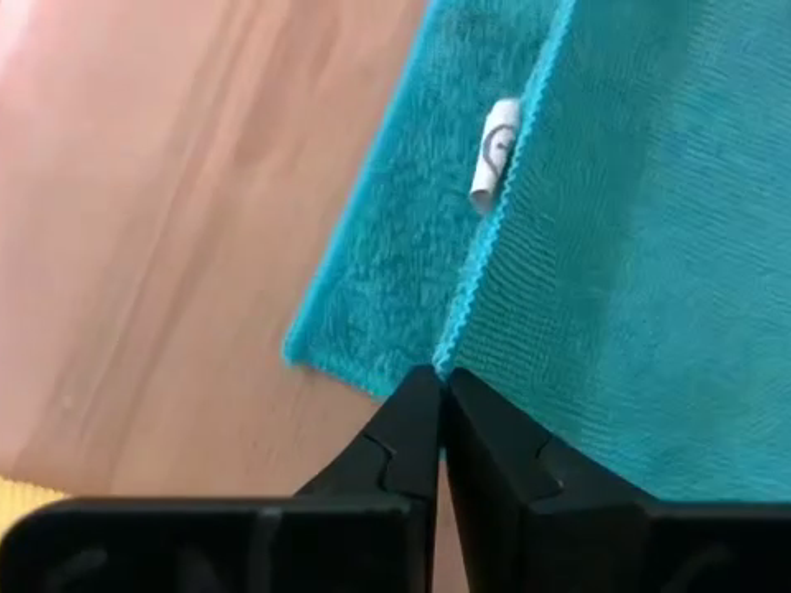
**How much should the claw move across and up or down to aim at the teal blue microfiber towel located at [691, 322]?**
0.061 m to the right; 0.006 m up

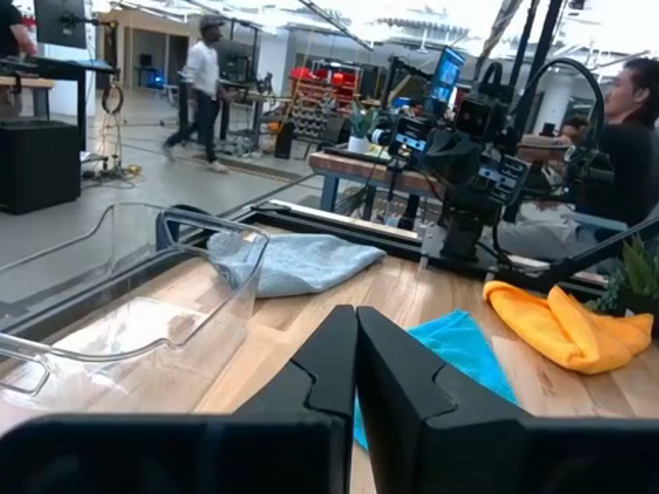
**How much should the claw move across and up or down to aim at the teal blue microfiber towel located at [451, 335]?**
0.135 m to the right; 0.207 m down

